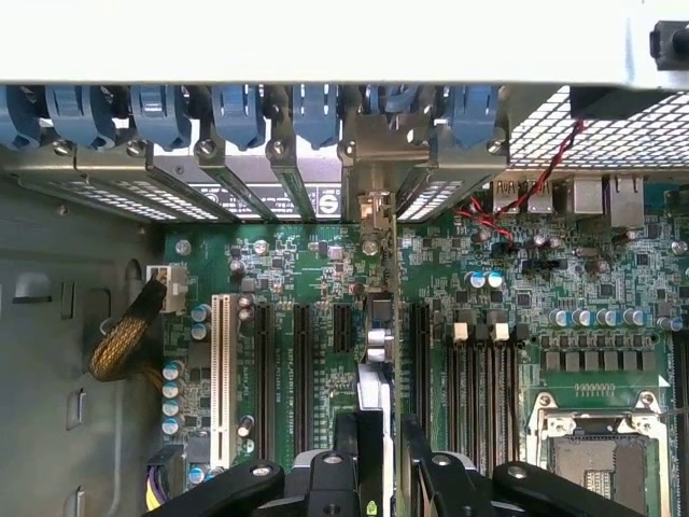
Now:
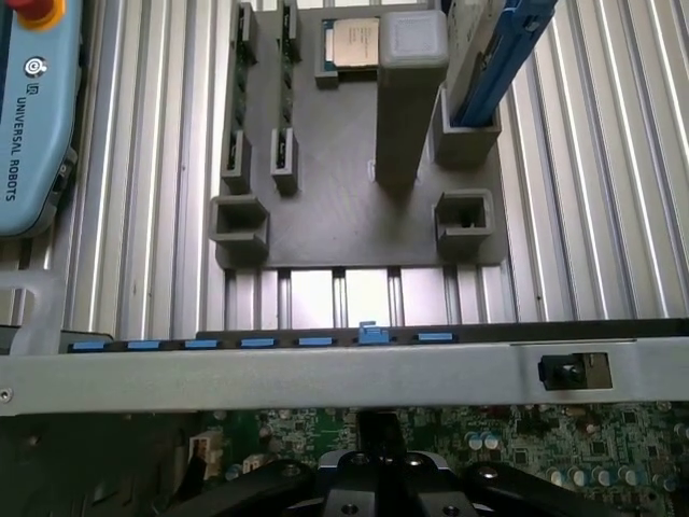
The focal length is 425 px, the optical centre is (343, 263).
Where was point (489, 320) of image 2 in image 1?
hidden
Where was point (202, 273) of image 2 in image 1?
hidden
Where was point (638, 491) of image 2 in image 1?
[641, 334]
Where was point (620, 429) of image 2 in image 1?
[631, 271]
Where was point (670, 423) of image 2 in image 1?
[682, 267]
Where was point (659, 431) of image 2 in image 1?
[670, 274]
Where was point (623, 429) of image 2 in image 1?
[634, 271]
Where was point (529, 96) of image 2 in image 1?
out of view
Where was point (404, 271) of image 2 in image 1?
hidden
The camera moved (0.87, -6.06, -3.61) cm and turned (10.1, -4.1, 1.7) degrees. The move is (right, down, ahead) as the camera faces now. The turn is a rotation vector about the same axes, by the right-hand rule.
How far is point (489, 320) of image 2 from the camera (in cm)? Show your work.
Match in image 1: hidden, so can't triangulate
Depth by eye ≈ 29.3 cm
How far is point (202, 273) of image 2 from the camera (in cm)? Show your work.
Match in image 1: hidden, so can't triangulate
Depth by eye ≈ 31.2 cm
